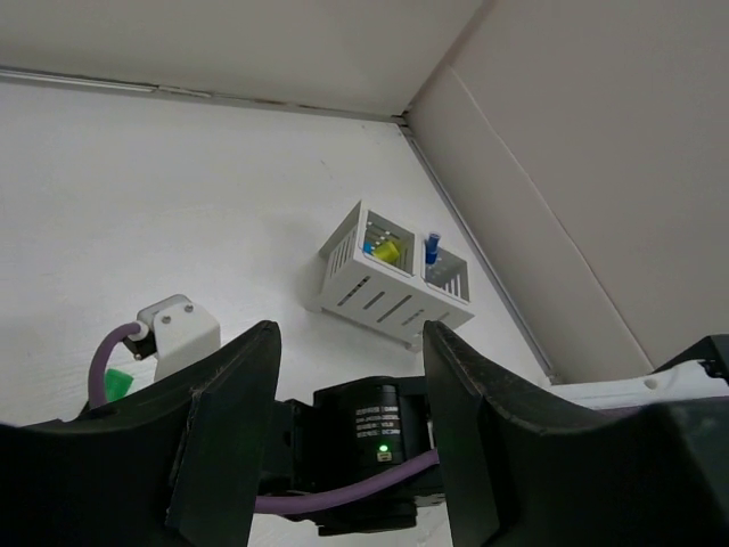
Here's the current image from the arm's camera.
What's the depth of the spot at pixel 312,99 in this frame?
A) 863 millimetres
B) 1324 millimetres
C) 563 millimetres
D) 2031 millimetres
A
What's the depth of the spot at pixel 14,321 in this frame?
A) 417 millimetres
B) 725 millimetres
A
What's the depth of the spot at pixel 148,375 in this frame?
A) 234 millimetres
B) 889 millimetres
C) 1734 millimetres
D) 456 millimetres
D
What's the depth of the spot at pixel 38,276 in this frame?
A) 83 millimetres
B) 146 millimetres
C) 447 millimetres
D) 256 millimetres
C
